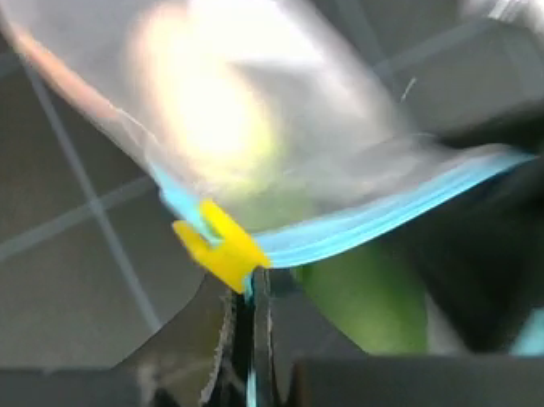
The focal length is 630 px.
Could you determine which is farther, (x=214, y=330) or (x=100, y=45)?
(x=100, y=45)

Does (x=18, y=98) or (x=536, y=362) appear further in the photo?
(x=18, y=98)

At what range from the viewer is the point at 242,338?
9.4cm

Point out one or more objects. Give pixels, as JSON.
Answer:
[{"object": "yellow slider", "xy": [219, 245]}, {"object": "clear bag", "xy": [201, 69]}]

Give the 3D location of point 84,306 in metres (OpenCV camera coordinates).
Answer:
(-0.120, 0.066, 0.404)

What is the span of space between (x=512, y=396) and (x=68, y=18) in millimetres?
410

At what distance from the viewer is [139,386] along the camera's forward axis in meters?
0.035

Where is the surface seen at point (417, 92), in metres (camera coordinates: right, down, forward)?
(0.103, -0.079, 0.448)

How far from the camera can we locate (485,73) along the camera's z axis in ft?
1.500

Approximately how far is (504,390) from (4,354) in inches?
16.22

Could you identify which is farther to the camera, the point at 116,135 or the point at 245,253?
the point at 116,135

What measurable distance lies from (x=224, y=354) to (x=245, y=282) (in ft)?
0.107

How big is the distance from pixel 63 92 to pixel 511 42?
0.319 meters

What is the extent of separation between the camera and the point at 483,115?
1.492 ft

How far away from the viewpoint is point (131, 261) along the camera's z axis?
41.0cm

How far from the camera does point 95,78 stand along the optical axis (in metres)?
0.393

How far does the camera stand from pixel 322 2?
0.439 metres

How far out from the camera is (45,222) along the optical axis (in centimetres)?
40.2
